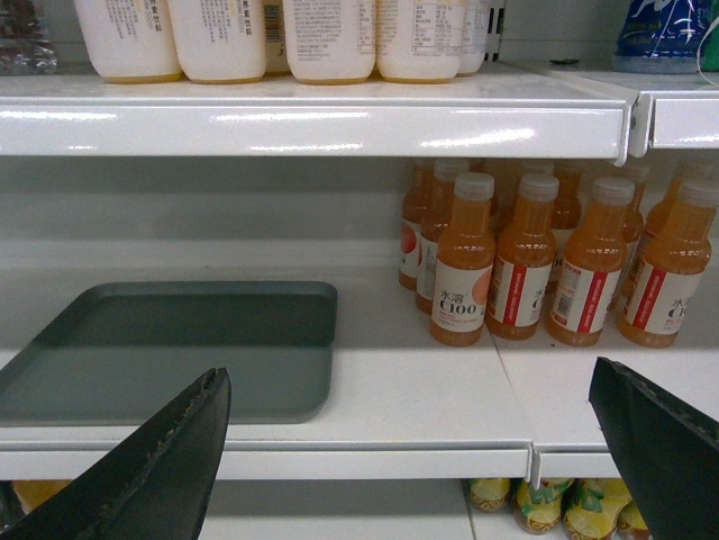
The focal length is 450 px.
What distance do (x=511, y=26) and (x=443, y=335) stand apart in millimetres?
410

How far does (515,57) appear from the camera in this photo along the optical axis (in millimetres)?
598

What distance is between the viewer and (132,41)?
0.317 m

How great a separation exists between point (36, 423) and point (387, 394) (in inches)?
13.24

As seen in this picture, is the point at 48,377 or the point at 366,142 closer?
the point at 366,142

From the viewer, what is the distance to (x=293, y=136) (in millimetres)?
272

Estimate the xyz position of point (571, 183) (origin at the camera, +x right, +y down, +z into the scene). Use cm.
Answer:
(24.4, -11.5, 53.1)

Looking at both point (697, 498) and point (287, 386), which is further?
point (287, 386)

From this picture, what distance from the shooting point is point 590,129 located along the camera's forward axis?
274 mm

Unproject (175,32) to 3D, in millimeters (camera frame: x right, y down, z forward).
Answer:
(-135, -178, 318)

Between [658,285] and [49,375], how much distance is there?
2.223 feet

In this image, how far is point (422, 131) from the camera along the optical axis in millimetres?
277

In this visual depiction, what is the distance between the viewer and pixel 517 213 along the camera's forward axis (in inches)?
19.50

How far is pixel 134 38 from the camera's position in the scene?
316 millimetres

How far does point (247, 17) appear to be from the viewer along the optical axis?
0.315 meters

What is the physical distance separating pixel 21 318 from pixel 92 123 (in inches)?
18.02

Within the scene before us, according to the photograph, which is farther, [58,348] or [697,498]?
[58,348]
